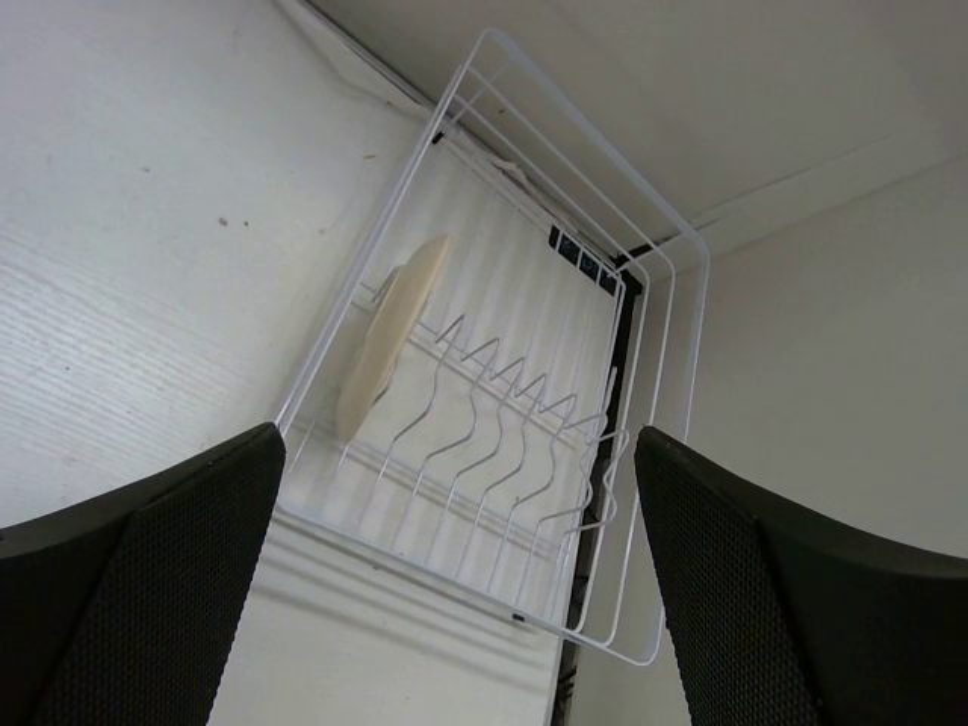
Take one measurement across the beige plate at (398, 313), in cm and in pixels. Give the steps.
True span ≈ 13.1 cm
Edges: (338, 436), (433, 240)
Apparent span = √((433 − 338)² + (436 − 240)²) = 218 px
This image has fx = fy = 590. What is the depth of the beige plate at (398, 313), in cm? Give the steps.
Depth = focal length × true span ÷ apparent span = 590 × 13.1 ÷ 218 = 35.5 cm
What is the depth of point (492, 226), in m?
0.578
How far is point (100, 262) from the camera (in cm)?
36.1
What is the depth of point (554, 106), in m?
0.549
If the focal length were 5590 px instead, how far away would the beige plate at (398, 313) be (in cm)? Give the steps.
Depth = focal length × true span ÷ apparent span = 5590 × 13.1 ÷ 218 = 335.9 cm
